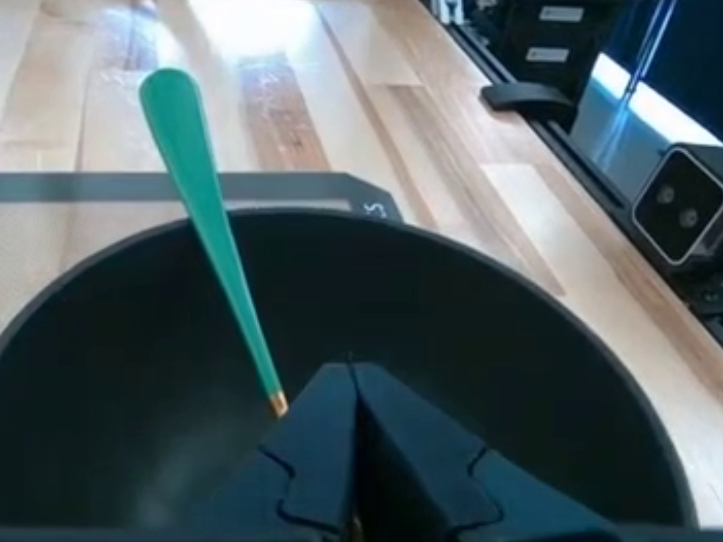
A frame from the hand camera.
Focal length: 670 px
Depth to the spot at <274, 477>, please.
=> Approximately 6.7 centimeters.
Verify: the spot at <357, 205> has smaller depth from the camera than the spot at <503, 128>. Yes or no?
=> Yes
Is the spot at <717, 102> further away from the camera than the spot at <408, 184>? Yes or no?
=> Yes
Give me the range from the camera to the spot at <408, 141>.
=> Its depth is about 40.6 centimeters.
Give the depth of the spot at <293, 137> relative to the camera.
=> Close to 39.1 centimeters.
